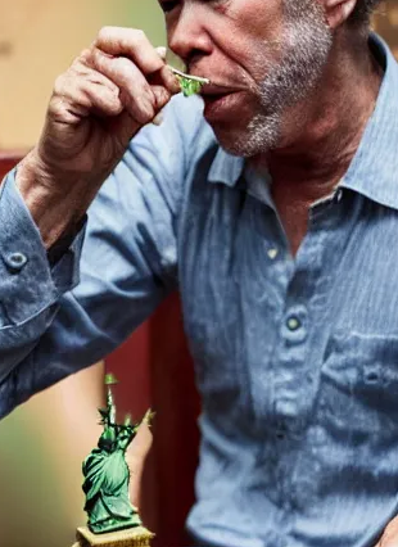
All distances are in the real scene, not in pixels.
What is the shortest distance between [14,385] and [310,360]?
0.35 m

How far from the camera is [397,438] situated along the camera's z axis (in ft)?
5.01

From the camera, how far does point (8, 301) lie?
4.63 ft

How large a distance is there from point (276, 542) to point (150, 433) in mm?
339

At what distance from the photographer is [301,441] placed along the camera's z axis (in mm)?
1560

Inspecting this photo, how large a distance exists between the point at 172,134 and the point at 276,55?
0.26m

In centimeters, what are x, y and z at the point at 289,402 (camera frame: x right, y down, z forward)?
(11, 15, 155)

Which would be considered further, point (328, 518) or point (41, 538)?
point (41, 538)

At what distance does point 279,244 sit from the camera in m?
1.57

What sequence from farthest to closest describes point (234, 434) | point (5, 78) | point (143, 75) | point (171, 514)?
1. point (5, 78)
2. point (171, 514)
3. point (234, 434)
4. point (143, 75)

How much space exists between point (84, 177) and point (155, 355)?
61cm

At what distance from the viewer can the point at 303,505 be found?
157 centimetres

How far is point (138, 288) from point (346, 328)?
11.5 inches

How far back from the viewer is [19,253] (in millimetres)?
1398

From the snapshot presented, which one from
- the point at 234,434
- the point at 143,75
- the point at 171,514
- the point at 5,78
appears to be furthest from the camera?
the point at 5,78

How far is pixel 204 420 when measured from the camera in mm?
1689

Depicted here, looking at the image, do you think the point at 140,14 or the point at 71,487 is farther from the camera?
the point at 140,14

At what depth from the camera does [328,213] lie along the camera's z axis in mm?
1544

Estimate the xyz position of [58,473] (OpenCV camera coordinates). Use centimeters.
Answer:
(-20, 28, 184)

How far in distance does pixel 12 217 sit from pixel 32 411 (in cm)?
50

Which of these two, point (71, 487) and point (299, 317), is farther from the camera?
point (71, 487)

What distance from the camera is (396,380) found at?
1.51 m

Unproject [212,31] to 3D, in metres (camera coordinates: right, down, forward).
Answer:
(0.01, -0.27, 1.45)
